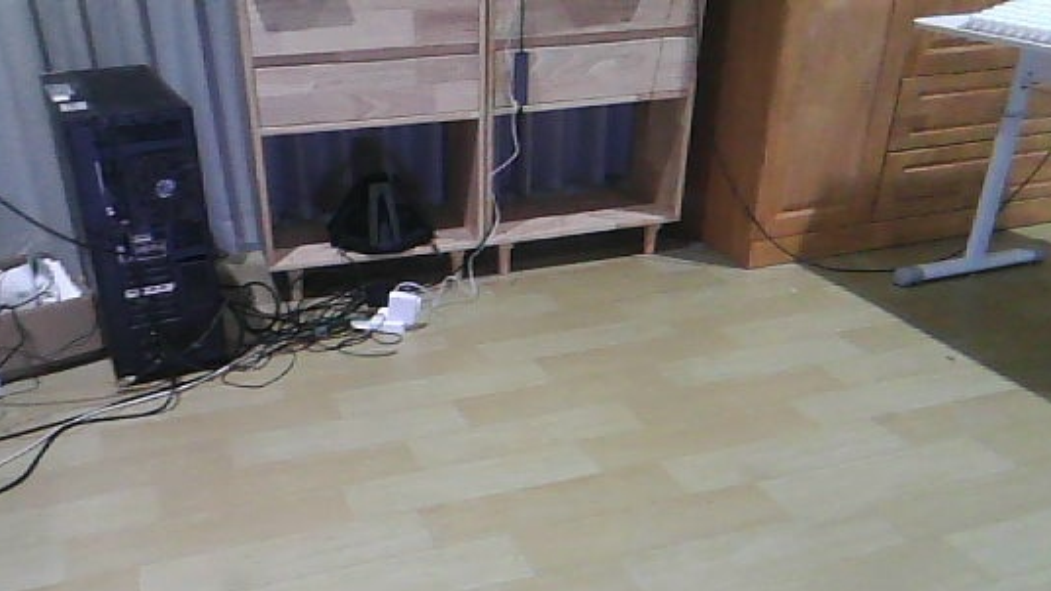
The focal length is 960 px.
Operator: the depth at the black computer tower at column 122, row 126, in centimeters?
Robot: 190 cm
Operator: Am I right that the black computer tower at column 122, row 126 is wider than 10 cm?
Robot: Yes
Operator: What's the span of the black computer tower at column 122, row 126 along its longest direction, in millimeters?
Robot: 704 mm
